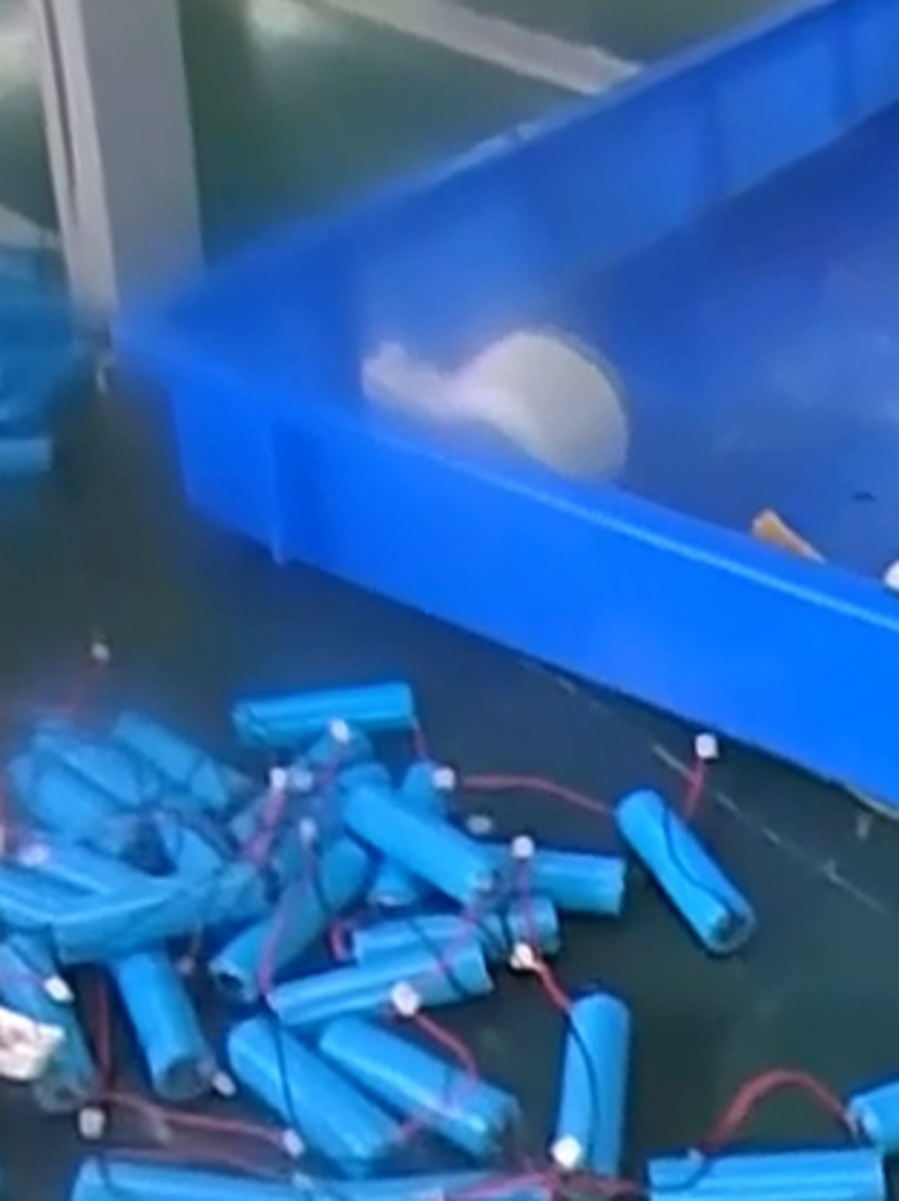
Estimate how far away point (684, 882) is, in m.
0.50
